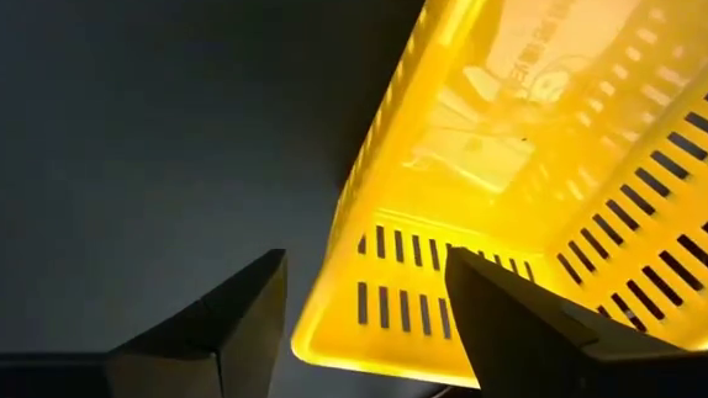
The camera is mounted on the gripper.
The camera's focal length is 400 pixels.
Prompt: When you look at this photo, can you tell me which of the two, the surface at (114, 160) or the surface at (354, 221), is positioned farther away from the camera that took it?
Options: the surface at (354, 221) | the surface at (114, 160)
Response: the surface at (114, 160)

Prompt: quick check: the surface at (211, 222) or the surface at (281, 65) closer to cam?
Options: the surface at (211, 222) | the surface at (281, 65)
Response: the surface at (281, 65)

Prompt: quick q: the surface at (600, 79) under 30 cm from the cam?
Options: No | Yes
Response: Yes

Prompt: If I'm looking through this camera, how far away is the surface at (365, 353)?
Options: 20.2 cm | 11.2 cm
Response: 11.2 cm

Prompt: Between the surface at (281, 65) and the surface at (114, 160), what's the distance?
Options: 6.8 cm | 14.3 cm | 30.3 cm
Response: 6.8 cm

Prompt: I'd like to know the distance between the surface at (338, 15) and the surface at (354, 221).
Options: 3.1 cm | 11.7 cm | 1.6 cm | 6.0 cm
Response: 6.0 cm

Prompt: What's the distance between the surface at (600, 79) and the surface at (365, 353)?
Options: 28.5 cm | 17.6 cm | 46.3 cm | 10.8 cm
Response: 10.8 cm

